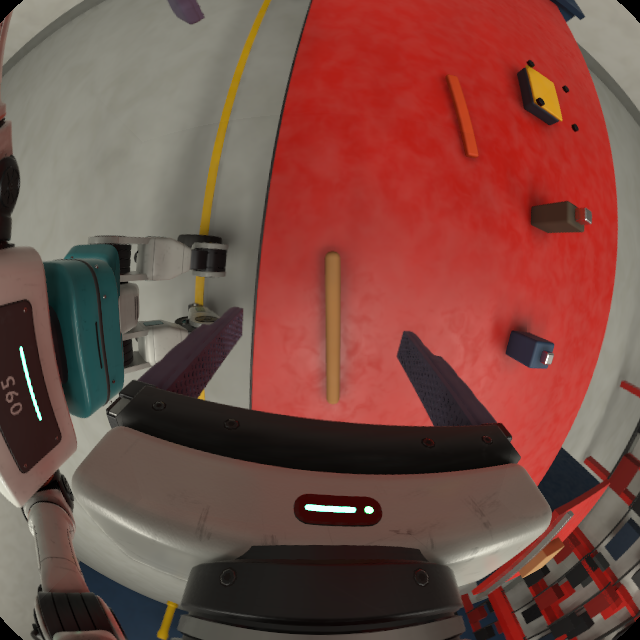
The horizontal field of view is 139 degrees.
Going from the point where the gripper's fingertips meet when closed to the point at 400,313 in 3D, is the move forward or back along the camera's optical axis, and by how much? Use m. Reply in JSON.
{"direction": "forward", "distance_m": 0.189}

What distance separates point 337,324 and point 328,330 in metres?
0.02

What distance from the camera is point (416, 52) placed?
285 millimetres

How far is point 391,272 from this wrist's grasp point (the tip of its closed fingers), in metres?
0.22

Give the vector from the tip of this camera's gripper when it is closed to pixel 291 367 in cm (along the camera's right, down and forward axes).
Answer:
(-4.7, 6.5, 20.5)

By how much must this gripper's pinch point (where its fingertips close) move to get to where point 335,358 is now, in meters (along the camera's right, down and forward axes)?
(0.021, 0.047, 0.180)

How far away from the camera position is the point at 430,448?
0.221ft

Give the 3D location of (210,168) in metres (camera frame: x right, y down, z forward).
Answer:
(-0.543, -0.751, 1.078)

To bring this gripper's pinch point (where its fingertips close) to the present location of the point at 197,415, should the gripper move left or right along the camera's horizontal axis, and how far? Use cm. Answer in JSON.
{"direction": "left", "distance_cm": 3.8}

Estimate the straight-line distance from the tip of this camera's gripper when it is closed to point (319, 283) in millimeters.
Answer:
188

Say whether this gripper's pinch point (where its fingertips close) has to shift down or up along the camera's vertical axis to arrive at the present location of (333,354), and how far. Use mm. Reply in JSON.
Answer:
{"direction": "down", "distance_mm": 40}

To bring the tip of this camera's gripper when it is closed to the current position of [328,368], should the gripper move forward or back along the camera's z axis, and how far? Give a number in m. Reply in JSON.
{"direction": "forward", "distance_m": 0.186}

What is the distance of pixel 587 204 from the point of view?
34.8 cm

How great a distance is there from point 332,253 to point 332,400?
0.23m

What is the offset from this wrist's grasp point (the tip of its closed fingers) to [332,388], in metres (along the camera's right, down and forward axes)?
(0.017, 0.096, 0.191)

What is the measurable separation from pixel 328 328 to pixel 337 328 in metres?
0.01

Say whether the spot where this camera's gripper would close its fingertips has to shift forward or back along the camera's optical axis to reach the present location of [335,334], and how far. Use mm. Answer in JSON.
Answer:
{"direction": "forward", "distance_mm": 172}

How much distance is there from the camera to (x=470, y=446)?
68mm

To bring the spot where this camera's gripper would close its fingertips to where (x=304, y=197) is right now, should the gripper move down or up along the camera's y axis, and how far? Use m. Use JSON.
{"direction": "up", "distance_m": 0.189}

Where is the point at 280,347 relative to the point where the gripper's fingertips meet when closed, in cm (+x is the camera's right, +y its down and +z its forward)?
(-6.3, 3.2, 19.7)
